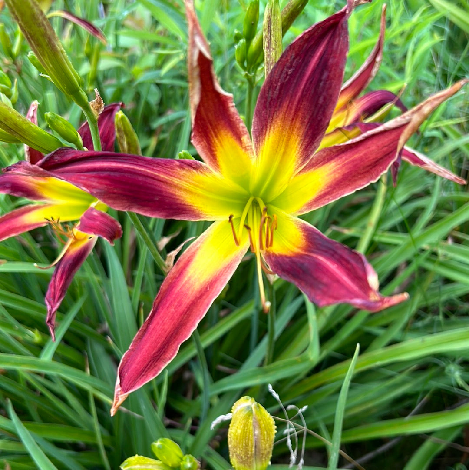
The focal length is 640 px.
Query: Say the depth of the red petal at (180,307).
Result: 27.2 centimetres
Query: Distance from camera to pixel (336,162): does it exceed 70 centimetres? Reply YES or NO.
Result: NO
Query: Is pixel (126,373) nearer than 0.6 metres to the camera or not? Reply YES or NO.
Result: YES
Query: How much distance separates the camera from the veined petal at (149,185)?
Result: 27.2 centimetres
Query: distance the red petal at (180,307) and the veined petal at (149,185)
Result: 5.3 centimetres
